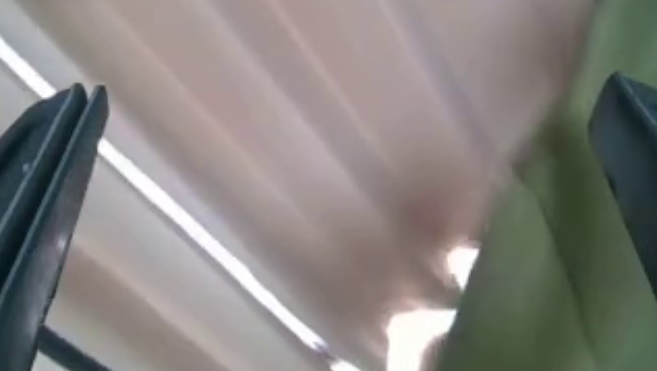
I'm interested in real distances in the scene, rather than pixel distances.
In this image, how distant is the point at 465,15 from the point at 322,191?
0.321 meters

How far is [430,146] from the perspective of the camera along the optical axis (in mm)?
1043

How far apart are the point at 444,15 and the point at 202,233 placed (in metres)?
0.441

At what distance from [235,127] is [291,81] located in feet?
0.299

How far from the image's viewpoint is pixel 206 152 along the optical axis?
826 millimetres

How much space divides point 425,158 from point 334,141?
185 mm

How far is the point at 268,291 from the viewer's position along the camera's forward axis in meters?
0.976

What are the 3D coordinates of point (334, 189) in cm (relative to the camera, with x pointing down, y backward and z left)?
(0.4, -98.3, -0.6)

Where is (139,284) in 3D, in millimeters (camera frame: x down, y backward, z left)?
(128, -882, 248)

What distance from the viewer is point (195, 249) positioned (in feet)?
2.781

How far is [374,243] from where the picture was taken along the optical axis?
3.584ft

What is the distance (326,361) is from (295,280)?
0.624ft

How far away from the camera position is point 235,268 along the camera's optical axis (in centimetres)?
91.2

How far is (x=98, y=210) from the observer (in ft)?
2.518

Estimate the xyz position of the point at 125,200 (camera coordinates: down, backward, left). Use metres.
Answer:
(0.015, -0.760, 0.232)

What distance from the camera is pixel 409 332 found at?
127.2 centimetres

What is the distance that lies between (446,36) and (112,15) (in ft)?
1.547

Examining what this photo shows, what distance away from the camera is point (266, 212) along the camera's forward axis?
933mm
